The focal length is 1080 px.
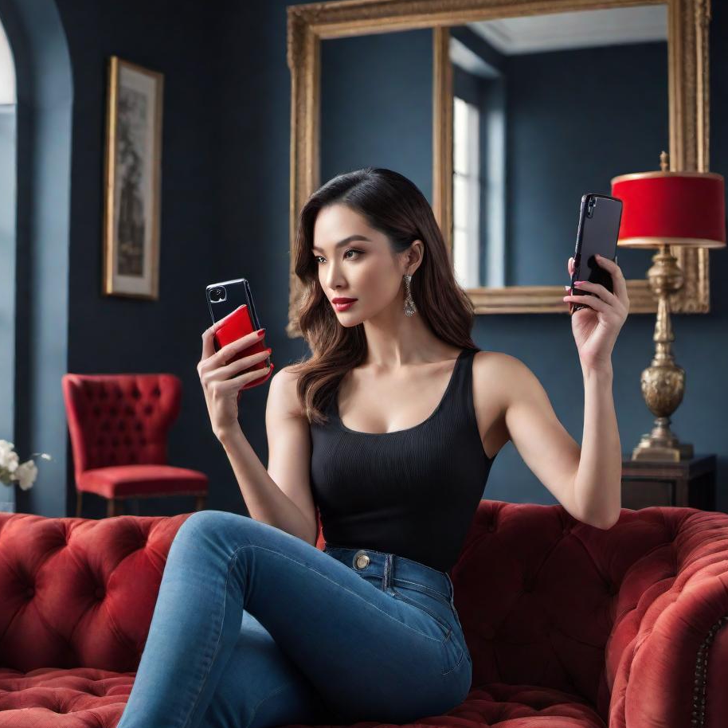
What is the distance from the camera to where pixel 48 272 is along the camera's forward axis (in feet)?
16.5

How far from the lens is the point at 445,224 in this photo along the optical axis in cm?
533

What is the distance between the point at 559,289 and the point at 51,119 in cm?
250

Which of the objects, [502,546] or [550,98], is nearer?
[502,546]

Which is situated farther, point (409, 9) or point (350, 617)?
point (409, 9)

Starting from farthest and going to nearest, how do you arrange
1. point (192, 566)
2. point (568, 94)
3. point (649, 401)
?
point (568, 94)
point (649, 401)
point (192, 566)

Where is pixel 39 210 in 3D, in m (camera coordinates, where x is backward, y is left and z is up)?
(-5.07, 1.52, 0.72)

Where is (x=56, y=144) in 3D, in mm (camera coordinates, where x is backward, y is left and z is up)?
(-5040, 1435, 1023)

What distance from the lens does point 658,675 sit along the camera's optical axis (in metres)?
1.47

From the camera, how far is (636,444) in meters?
5.09

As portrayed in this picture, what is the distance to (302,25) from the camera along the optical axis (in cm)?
569

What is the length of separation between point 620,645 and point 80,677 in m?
1.02

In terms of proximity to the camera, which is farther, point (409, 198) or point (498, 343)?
point (498, 343)

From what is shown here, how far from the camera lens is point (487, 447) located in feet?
6.72

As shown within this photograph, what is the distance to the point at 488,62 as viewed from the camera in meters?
5.27

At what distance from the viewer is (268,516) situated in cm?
201

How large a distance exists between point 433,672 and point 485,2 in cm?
418

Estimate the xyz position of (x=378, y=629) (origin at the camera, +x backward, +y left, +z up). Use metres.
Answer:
(-1.71, -0.02, -0.42)

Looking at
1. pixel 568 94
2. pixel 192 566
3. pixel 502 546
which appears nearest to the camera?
pixel 192 566

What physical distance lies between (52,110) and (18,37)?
36 cm

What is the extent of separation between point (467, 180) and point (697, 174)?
1.37m

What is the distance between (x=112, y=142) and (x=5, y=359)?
3.82 ft

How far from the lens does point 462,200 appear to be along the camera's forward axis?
532 centimetres
